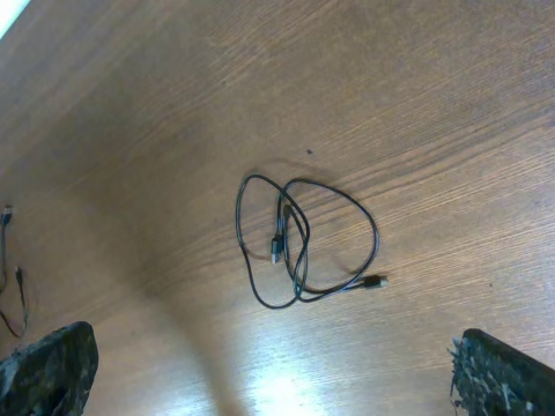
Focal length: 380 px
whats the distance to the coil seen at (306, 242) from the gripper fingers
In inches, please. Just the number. 11.9
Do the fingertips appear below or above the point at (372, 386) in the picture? above
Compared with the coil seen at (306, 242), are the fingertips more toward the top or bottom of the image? bottom
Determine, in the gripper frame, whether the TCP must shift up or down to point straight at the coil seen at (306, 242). down
